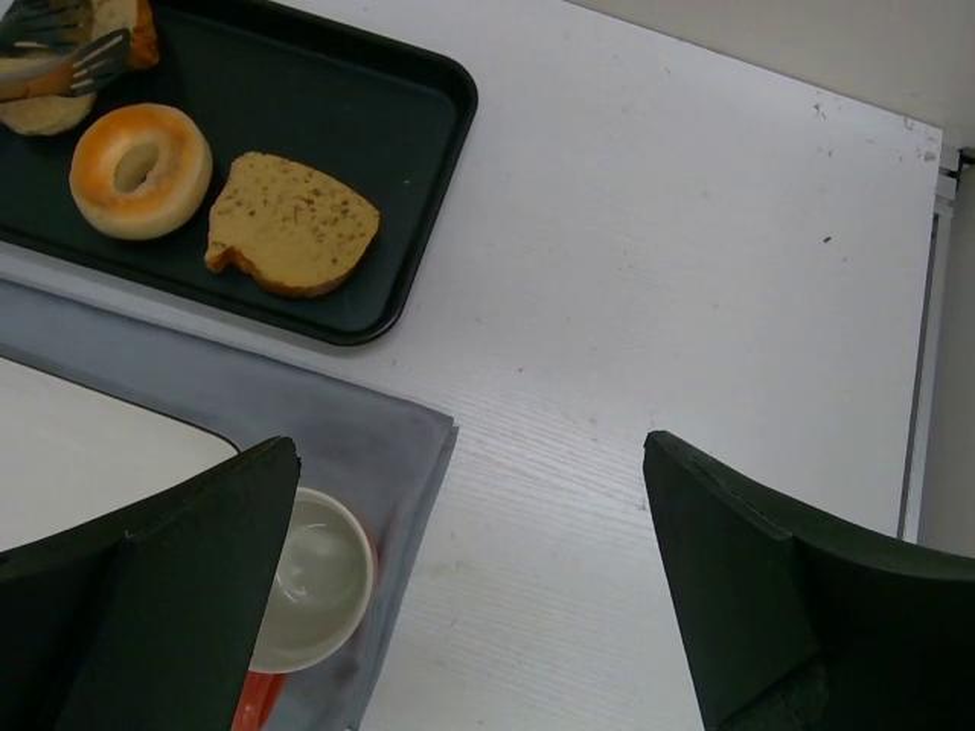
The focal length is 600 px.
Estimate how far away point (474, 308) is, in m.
0.424
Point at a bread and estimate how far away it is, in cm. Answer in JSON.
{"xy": [293, 227], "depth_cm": 40.4}
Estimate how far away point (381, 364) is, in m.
0.407
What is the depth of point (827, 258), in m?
0.461
